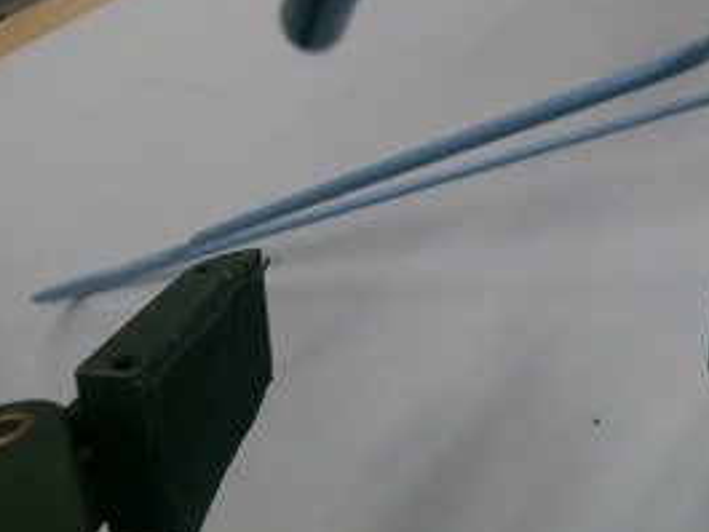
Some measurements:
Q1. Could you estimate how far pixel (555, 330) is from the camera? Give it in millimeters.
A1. Around 177 mm

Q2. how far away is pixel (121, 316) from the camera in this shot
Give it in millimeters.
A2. Around 217 mm

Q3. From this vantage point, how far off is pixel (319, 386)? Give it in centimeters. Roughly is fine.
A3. Around 18 cm

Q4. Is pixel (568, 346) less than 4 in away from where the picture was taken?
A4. No

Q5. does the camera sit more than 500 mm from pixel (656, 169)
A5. No

